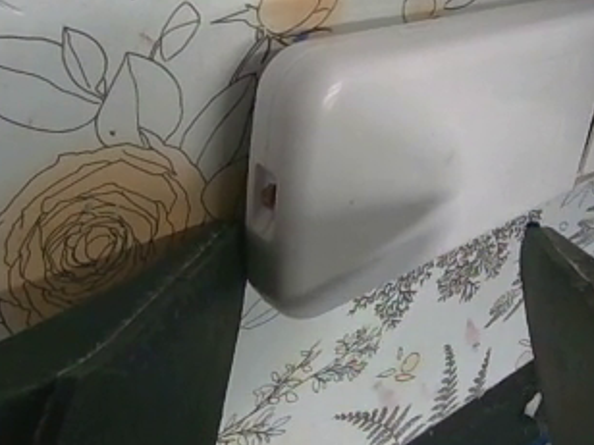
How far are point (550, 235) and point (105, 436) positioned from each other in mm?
82

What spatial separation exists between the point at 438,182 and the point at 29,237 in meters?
0.078

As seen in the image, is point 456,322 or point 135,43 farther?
point 456,322

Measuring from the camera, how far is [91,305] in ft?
0.339

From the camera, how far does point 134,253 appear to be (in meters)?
0.142

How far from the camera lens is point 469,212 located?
16.8 centimetres

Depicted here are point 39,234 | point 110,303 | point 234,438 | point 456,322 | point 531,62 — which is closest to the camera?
point 110,303

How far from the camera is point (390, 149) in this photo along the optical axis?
14.0 cm

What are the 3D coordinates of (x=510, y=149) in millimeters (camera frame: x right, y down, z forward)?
(48, -17, 167)

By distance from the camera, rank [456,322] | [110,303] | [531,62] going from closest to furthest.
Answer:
[110,303] < [531,62] < [456,322]

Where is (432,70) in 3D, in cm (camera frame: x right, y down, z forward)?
(2.5, -2.8, 13.7)

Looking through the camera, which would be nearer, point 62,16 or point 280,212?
point 62,16

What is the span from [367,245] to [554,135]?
0.203 feet

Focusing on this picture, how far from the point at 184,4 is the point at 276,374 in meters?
0.097

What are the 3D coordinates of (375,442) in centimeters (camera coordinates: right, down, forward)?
(2.4, 6.6, 23.5)

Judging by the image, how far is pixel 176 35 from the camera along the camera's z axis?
125 millimetres

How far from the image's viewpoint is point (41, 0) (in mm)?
109

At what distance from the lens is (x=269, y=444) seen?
19.9 cm

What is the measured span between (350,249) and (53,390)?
8.0 cm

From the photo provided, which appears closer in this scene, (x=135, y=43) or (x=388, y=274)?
(x=135, y=43)

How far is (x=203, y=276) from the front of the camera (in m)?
0.124

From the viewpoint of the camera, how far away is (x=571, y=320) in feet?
0.354

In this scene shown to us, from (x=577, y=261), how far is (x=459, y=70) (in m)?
0.046
